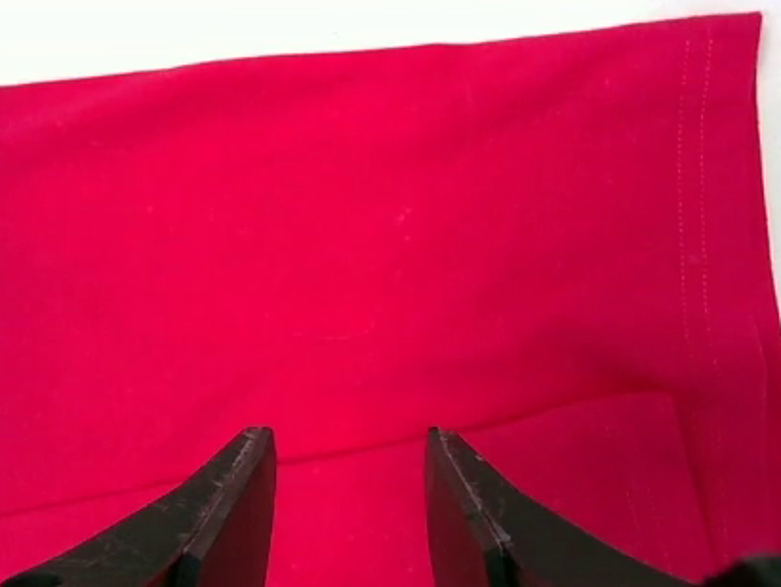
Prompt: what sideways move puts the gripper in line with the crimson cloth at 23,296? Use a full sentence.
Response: The off-center distance of the crimson cloth at 23,296 from the gripper centerline is 12.7 centimeters to the left.

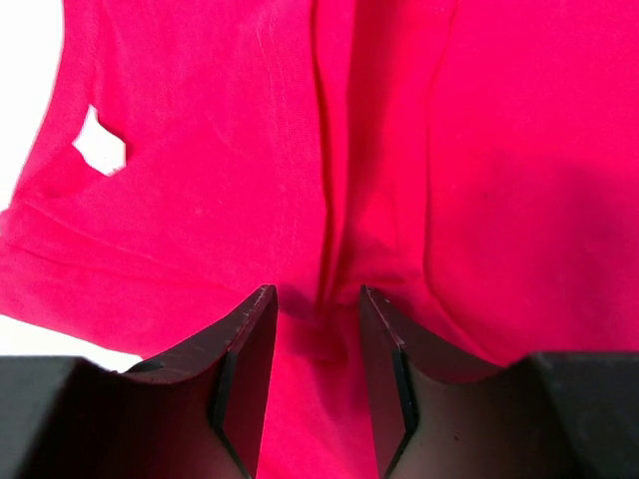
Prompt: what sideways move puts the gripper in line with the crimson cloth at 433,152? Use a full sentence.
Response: The off-center distance of the crimson cloth at 433,152 from the gripper centerline is 4.1 centimeters to the right.

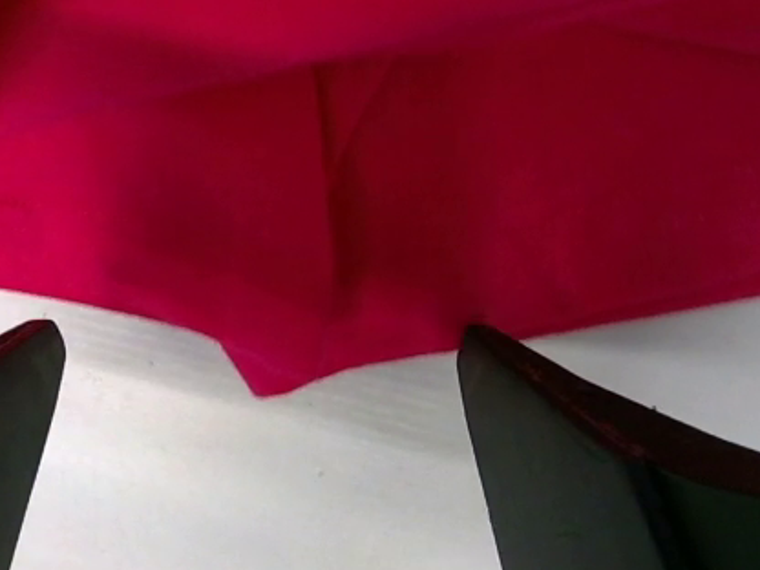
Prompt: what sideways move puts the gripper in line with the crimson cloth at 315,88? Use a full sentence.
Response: The off-center distance of the crimson cloth at 315,88 from the gripper centerline is 1.1 centimeters to the right.

